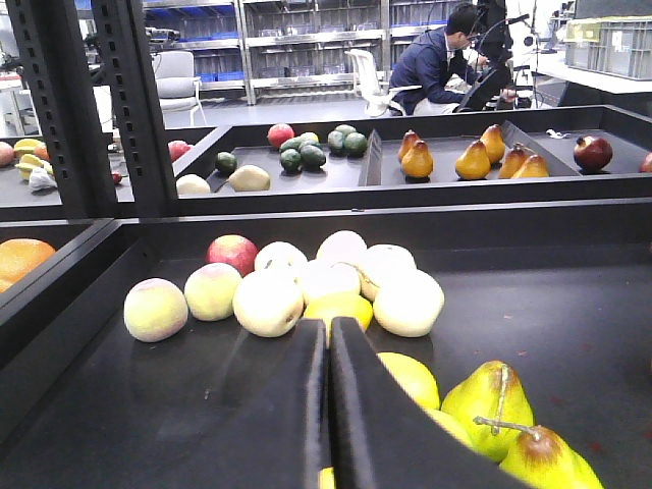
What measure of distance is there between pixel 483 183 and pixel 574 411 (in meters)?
0.497

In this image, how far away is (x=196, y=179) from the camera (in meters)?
1.052

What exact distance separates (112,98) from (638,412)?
801mm

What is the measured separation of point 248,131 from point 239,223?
0.819 meters

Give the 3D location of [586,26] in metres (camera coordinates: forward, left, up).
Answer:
(2.332, -1.201, 0.938)

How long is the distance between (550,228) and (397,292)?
0.361m

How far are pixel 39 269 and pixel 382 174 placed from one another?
79.9 cm

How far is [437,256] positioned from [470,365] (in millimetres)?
280

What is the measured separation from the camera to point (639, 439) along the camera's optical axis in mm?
440

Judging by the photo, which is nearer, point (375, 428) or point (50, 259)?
point (375, 428)

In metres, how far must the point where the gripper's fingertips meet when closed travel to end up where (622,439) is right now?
0.441

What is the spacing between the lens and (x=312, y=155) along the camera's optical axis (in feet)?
4.265

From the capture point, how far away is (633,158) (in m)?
1.223

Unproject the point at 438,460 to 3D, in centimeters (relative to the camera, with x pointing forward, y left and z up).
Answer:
(6.4, -1.4, -2.9)

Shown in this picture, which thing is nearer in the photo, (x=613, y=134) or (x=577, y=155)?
(x=577, y=155)

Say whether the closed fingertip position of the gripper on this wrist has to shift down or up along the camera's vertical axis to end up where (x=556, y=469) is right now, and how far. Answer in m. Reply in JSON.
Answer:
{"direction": "down", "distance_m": 0.126}

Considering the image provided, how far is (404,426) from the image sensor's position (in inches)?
2.90

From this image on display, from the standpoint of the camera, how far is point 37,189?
4.280ft

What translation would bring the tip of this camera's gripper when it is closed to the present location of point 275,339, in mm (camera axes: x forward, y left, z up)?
(503, 61, -105)

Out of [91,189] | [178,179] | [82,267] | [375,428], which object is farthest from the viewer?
[178,179]

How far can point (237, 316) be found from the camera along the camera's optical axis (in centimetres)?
62.0

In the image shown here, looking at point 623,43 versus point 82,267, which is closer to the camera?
point 82,267

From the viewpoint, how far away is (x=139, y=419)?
0.510 m

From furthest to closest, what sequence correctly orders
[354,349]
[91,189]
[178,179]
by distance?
1. [178,179]
2. [91,189]
3. [354,349]

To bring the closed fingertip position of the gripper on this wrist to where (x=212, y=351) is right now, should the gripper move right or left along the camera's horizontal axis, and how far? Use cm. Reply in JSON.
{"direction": "left", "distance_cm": 13.5}

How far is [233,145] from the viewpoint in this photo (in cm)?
157.5

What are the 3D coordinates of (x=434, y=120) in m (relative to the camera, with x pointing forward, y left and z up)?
(1.552, -0.337, 0.338)
